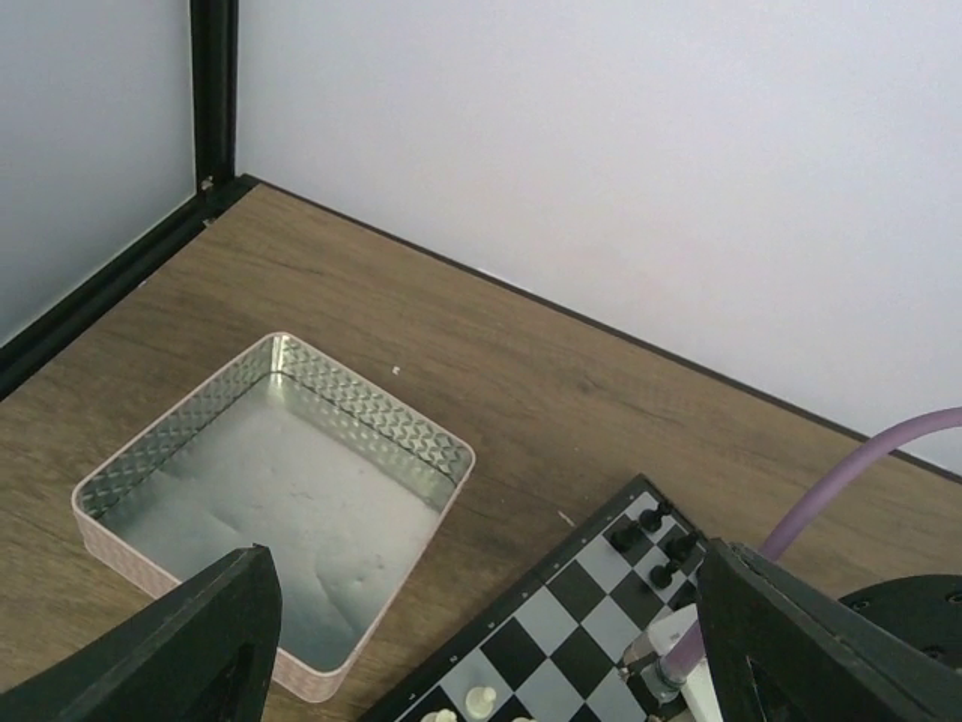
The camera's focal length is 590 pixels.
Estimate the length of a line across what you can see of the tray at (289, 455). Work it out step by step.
Actual span ≈ 18.0 cm
Edges: (155, 423), (402, 583)
Span in the image = √((402 - 155)² + (583 - 423)²) = 294 px
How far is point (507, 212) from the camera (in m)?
0.590
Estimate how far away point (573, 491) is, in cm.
46.9
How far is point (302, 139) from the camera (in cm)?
58.8
